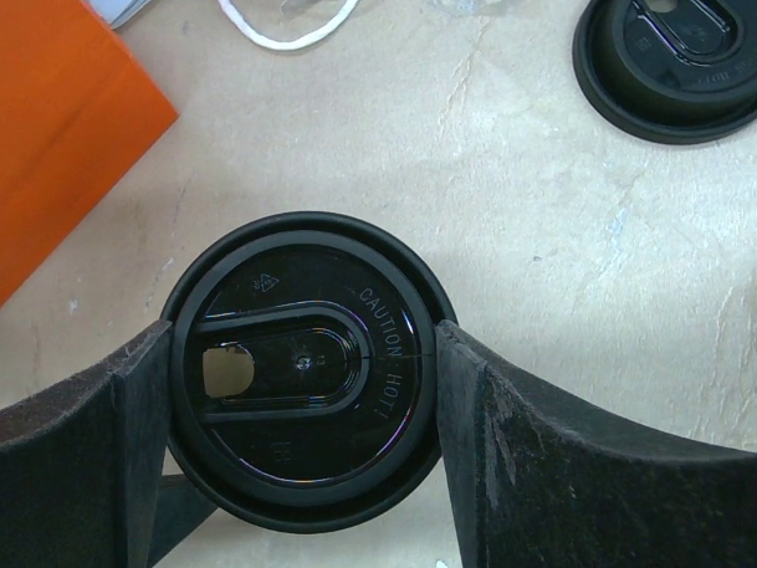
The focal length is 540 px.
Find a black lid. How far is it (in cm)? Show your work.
Pixel: (310, 295)
Edges: (285, 529), (320, 213)
Size in pixels = sqrt((320 - 285)^2 + (529 - 213)^2) = 318 px
True size ≈ 8.4 cm
Depth = focal length * true size / size in pixels = 540 * 8.4 / 318 = 14.3 cm
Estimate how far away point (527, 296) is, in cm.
23.8
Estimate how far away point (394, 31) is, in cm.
26.5
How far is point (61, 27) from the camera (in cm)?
18.9
